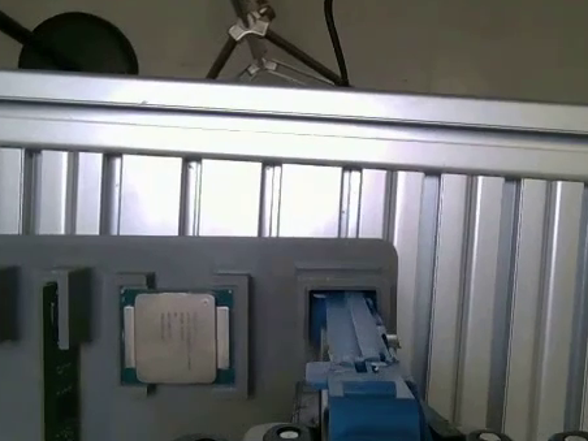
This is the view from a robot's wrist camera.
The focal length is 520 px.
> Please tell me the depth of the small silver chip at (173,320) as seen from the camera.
The depth is 9.2 inches.
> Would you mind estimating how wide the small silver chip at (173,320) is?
1.5 inches
